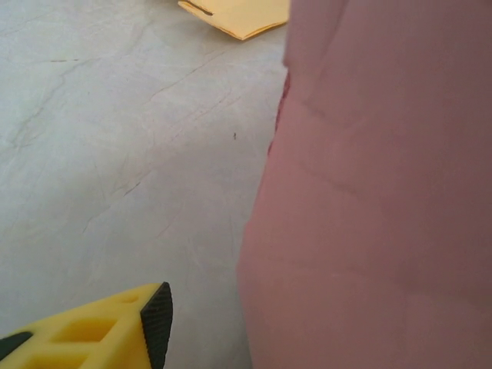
[request] How far are the pincers' tips from the pink sheet at pixel <369, 192>? (in centimetres) No need to be exact. Format: JSON
[reply] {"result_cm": 5}
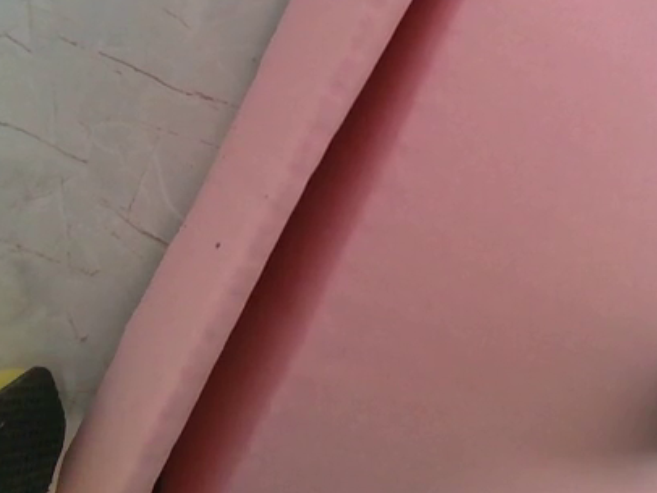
[request] How far are the pincers' tips from the pink sheet at pixel <552, 227>? (in centimetres) No need to be exact. Format: JSON
[reply] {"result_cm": 4}
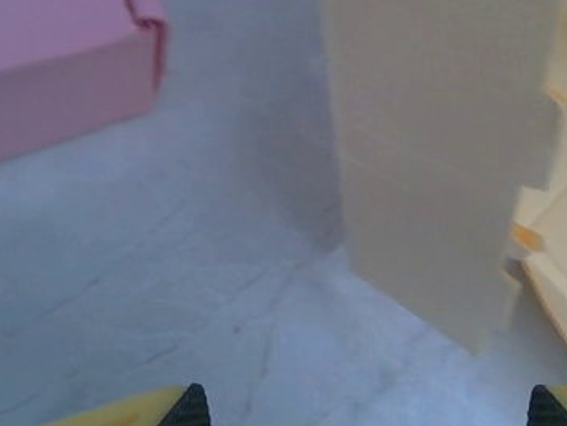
[request] How far are the pincers' tips from the paper box at pixel <439, 142>? (in centimetres) No need to be exact. Format: JSON
[reply] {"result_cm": 4}
